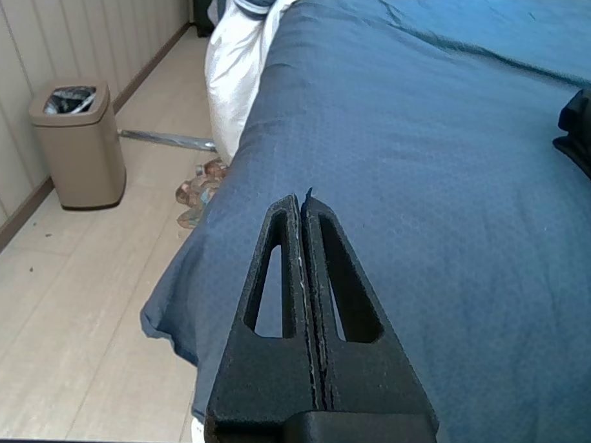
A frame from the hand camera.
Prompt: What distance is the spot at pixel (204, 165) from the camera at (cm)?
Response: 141.3

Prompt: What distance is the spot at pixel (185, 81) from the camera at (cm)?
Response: 179.1

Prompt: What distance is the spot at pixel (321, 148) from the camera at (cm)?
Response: 37.6

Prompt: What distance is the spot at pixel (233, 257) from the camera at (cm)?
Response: 31.0

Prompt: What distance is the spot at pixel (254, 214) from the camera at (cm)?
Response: 32.5

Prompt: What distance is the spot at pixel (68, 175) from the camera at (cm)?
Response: 116.0

